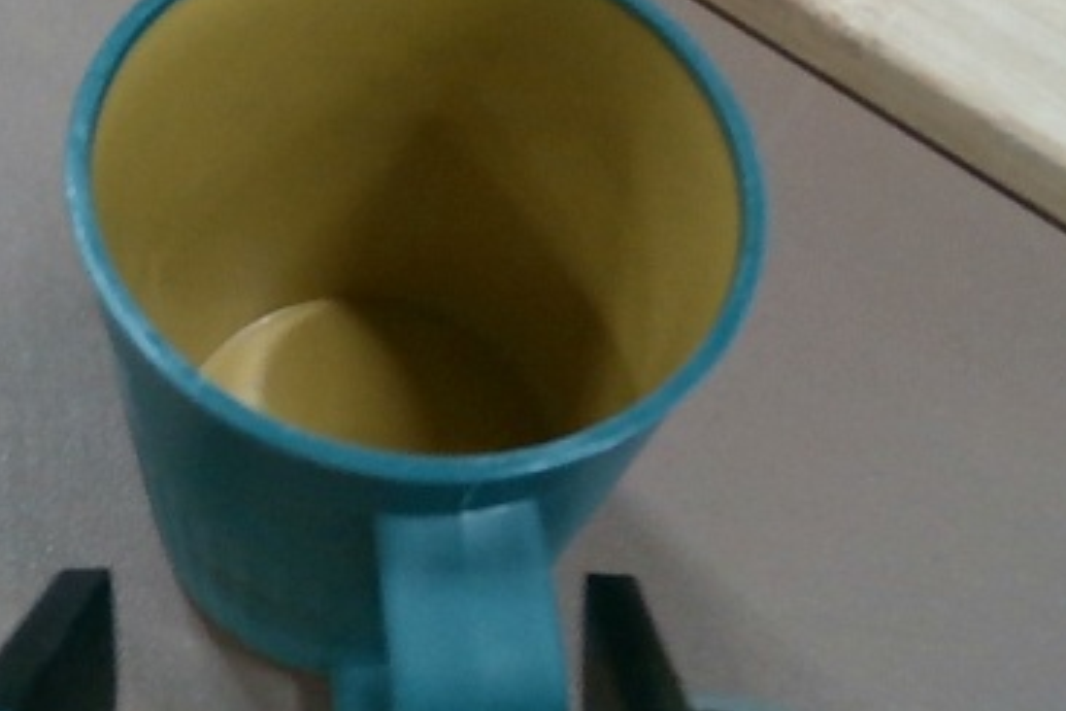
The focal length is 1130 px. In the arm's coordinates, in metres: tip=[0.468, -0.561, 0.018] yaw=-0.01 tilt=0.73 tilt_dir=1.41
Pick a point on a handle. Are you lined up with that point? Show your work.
Handle: pixel (455, 683)
Where the gripper would land, going straight down: (346, 664)
Offset right in the picture ~ 0.007 m
Offset up in the picture ~ -0.018 m
Picture right, in the arm's axes = (cos(yaw), sin(yaw)) = (cos(-0.01), sin(-0.01)) = (1.000, -0.010)
Picture up, in the arm's axes = (-sin(yaw), cos(yaw)) = (0.010, 1.000)
Move = offset right * picture right + offset up * picture up = 0.007 * (1.000, -0.010) + (-0.018) * (0.010, 1.000) = (0.007, -0.018) m
Goal = tip + move = (0.468, -0.561) + (0.007, -0.018) = (0.475, -0.579) m
Distance to move = sqrt(0.007**2 + (-0.018)**2) = 0.019 m
Lined up (within 0.02 m)? 0.019 < 0.02, so yes
